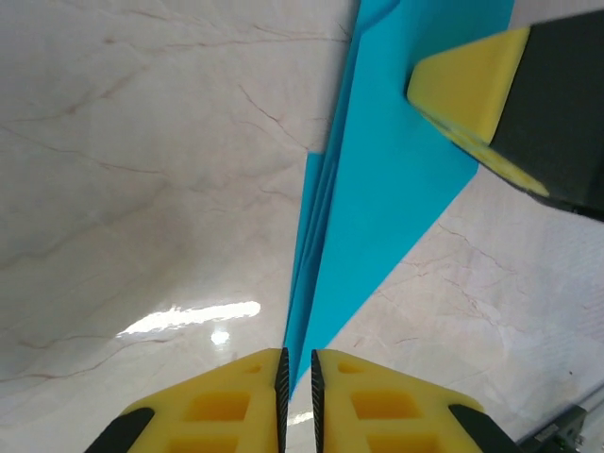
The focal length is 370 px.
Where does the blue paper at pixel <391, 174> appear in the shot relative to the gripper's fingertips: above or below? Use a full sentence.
The blue paper at pixel <391, 174> appears above the gripper's fingertips in the shot.

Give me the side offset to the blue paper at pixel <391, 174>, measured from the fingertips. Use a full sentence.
The lateral move that lines the hand up with the blue paper at pixel <391, 174> is 3.8 centimetres right.

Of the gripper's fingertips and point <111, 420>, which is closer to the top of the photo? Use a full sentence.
The gripper's fingertips are closer to the top edge than point <111, 420>.

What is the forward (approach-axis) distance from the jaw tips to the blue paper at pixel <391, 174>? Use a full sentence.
Projected onto the approach axis, the distance from the fingertips to the blue paper at pixel <391, 174> comes to 7.7 centimetres.

